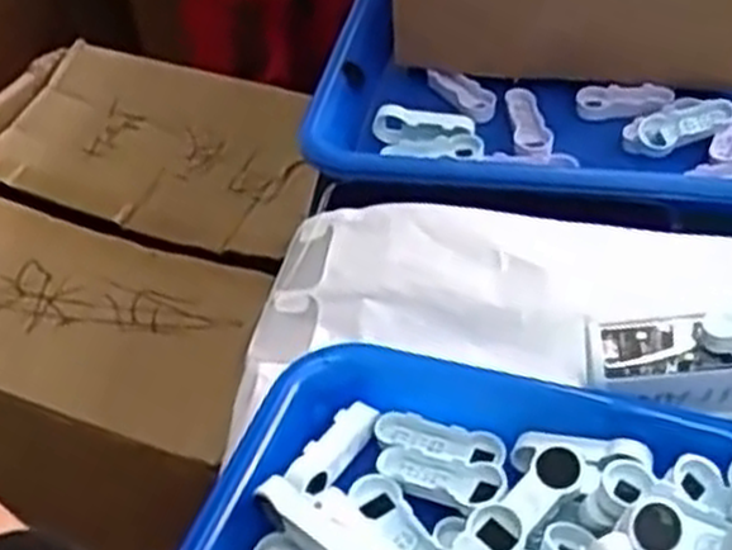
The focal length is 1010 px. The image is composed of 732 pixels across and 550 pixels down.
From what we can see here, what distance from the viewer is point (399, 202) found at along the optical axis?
1.485 feet

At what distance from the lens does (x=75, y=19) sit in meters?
1.598

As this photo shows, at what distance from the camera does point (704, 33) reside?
19.08 inches

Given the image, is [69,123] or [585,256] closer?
[585,256]

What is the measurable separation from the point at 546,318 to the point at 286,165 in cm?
49.1

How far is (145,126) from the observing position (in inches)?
36.68

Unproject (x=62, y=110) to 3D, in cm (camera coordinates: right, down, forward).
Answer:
(-27.4, -14.9, 95.8)

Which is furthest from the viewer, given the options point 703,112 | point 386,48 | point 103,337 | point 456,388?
point 103,337

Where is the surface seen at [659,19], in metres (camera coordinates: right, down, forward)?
(0.143, -0.125, 0.483)

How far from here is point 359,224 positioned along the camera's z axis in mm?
449

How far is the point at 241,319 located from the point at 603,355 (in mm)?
421

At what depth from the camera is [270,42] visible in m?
1.425

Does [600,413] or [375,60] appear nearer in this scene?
[600,413]

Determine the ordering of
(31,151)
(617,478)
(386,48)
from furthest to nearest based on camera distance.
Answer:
(31,151) > (386,48) > (617,478)

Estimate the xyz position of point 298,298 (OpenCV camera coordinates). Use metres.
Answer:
(-0.028, 0.010, 0.441)

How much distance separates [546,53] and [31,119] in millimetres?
589

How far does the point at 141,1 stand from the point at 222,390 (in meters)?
0.998

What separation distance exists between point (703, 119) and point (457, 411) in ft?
0.696

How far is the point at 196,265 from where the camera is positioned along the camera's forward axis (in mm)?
803

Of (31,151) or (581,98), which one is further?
(31,151)

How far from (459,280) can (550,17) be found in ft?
0.530

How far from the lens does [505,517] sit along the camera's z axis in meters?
0.333

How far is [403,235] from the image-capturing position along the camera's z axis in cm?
44.2
